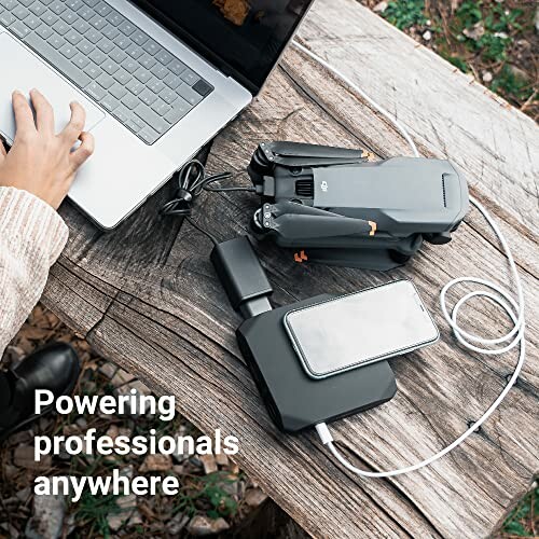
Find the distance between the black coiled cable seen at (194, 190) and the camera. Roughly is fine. I'd estimate 1.13 metres.
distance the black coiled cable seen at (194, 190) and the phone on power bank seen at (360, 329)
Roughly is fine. It's about 0.23 metres.
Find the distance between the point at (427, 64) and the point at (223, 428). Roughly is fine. My estimate is 0.51 metres.
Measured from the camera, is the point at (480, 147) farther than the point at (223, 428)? yes
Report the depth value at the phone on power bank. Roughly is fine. I'd estimate 1.06 metres.
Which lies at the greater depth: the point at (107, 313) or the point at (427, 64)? The point at (427, 64) lies farther out.
